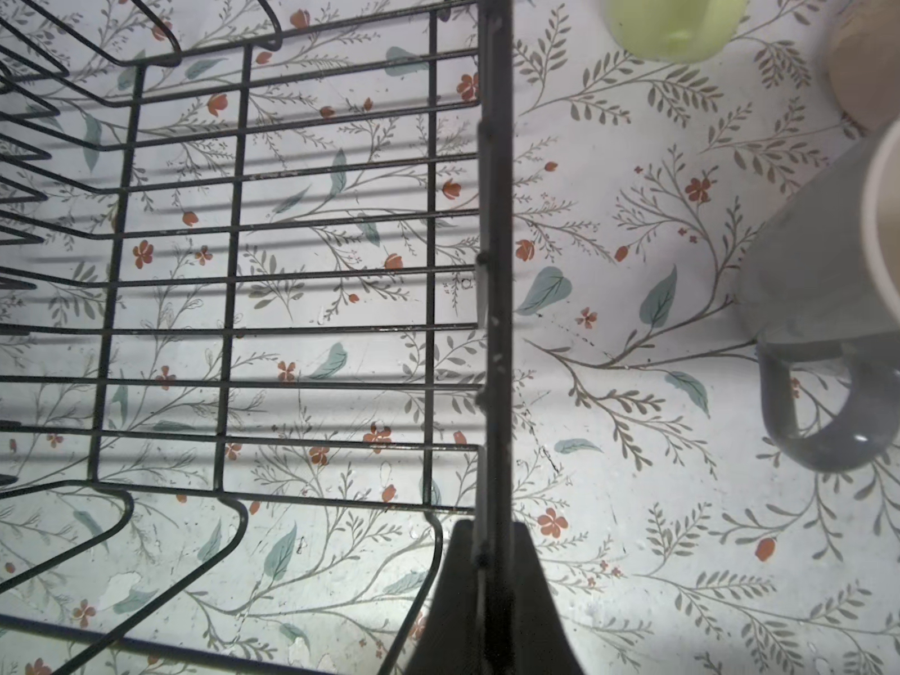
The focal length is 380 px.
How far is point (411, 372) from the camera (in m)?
0.217
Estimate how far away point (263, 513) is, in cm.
22.3
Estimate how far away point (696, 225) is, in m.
0.202
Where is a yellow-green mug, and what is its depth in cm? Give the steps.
Pixel: (680, 31)
Opposite edges: (611, 31), (734, 31)
Apparent span = 734 - 611 = 123 px
Actual span ≈ 6.1 cm
Distance = focal length * actual span / apparent span = 380 * 6.1 / 123 = 18.8 cm
